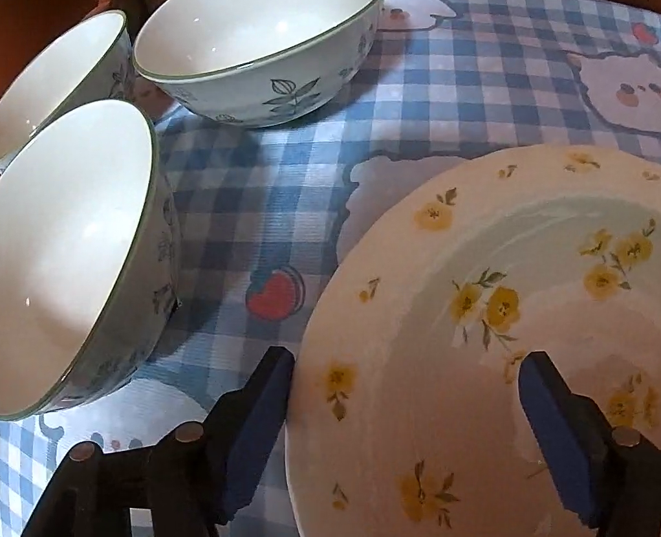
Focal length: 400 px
Find the depth of the surface at <562, 116>. Measure in cm.
=> 17.6 cm.
Report the depth value at the yellow-flowered plate @ <531, 316>. Measure in cm.
=> 13.0 cm.
Next, the distance between the surface at <110, 424> and the yellow-flowered plate @ <531, 316>. Measure in cm.
=> 18.9 cm.
Is the separation between the desk @ <466, 83> and the camera under 11 cm?
=> Nope.
What distance separates the surface at <297, 338> from the camera? Measure in cm.
=> 15.7 cm.
